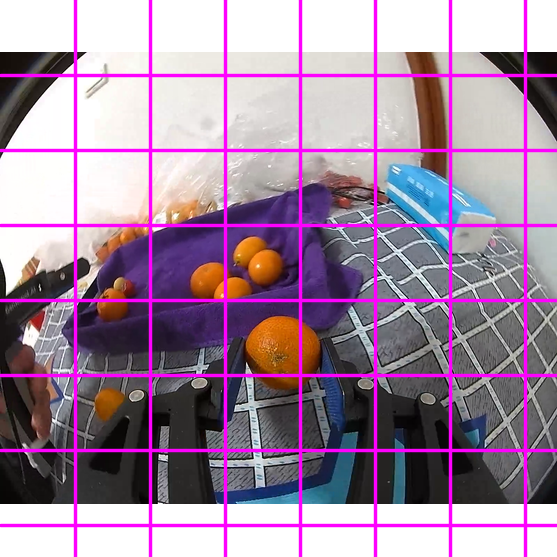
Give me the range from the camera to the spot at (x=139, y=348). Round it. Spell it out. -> Seventeen centimetres.
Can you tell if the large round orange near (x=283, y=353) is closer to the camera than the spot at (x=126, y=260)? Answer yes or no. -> Yes.
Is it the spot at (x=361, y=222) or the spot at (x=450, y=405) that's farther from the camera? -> The spot at (x=361, y=222).
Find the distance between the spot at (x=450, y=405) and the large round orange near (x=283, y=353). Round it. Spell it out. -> Eleven centimetres.
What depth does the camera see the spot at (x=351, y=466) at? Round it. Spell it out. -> Eight centimetres.
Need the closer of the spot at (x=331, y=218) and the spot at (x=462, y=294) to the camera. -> The spot at (x=462, y=294).
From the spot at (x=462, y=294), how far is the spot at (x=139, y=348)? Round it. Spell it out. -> Thirty centimetres.
